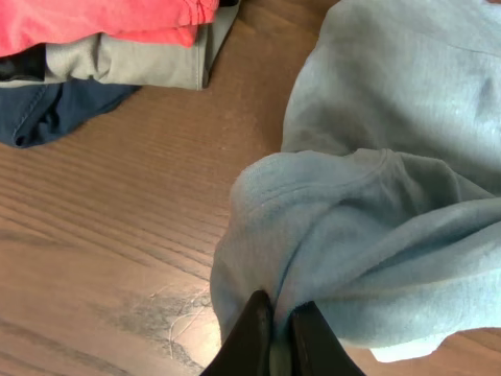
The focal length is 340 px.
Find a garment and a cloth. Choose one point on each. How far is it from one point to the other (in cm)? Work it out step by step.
Garment: at (105, 59), depth ≈ 20.3 cm
Cloth: at (29, 115), depth ≈ 21.7 cm
Difference across the image ≈ 6.5 cm
Depth difference = 21.7 - 20.3 = 1.4 cm
Straight-line distance = √(difference across the image² + depth difference²) = √(6.5² + 1.4²) = 6.6 cm
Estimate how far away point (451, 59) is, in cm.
22.3
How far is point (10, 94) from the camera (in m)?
0.215
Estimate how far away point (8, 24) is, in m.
0.165
